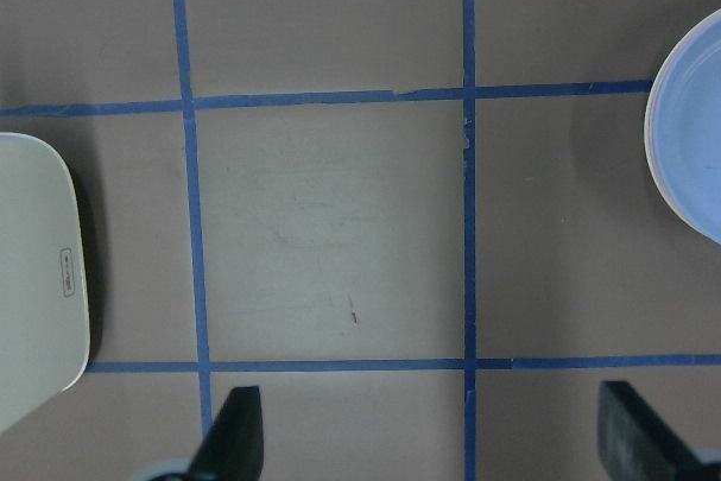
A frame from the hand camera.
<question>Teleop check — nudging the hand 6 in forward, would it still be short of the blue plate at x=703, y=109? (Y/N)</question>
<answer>Y</answer>
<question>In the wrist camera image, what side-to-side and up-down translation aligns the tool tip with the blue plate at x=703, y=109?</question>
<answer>right by 9.9 in, up by 3.9 in</answer>
